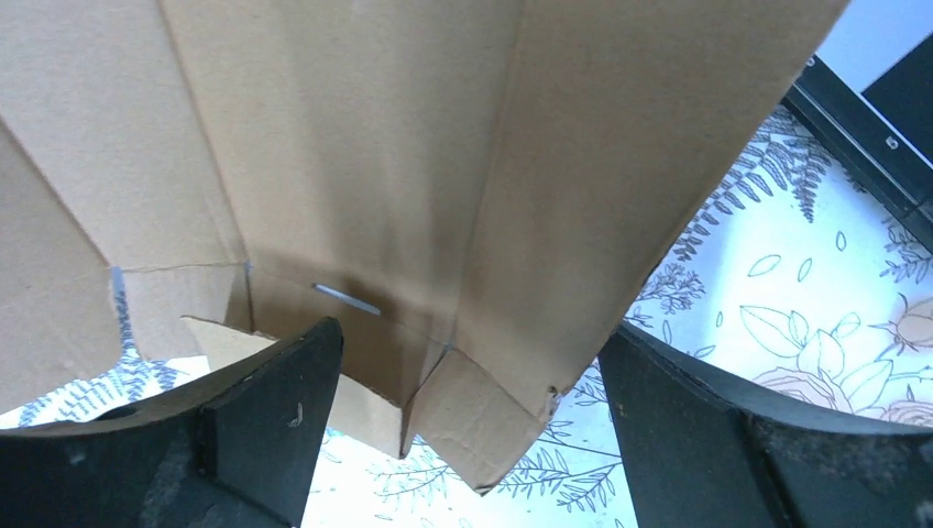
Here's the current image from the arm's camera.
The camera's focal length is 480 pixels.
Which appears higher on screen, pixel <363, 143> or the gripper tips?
pixel <363, 143>

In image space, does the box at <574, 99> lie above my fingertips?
yes

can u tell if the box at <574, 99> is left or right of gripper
right

